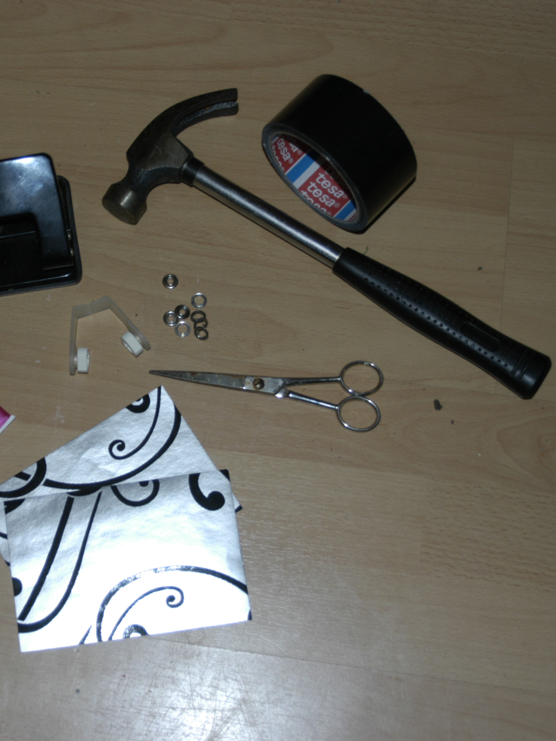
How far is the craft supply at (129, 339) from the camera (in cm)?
89.5
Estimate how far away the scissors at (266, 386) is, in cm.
88.2
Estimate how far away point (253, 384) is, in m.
0.878
